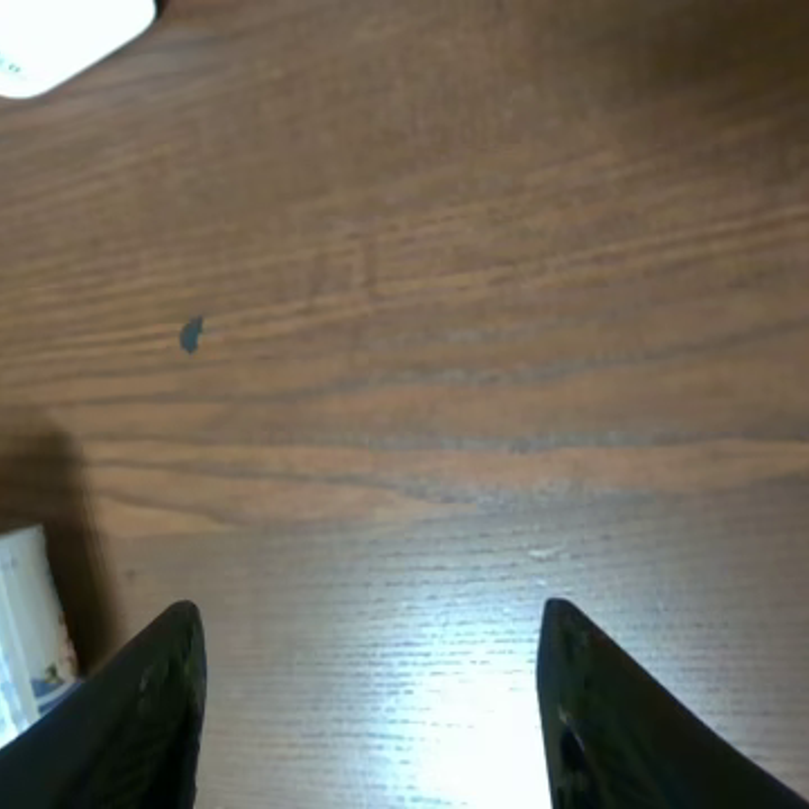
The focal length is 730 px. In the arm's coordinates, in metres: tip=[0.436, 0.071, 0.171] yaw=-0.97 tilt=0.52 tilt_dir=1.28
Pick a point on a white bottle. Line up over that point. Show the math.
White bottle: pixel (16, 43)
Going straight down, the gripper lands at: (531, 482)
Error right in the image: about -0.199 m
Error up in the image: about 0.170 m
Image right, in the arm's axes = (cos(yaw), sin(yaw)) = (cos(-0.97), sin(-0.97)) = (0.565, -0.825)
Image up, in the arm's axes = (-sin(yaw), cos(yaw)) = (0.825, 0.565)
Move = error right * image right + error up * image up = -0.199 * (0.565, -0.825) + 0.170 * (0.825, 0.565) = (0.028, 0.260) m
New position = tip + move = (0.436, 0.071) + (0.028, 0.260) = (0.464, 0.331) m
Distance to move = sqrt(0.028^2 + 0.260^2) = 0.262 m
Lined up before moving (within 0.02 m)? 0.262 >= 0.02, so no
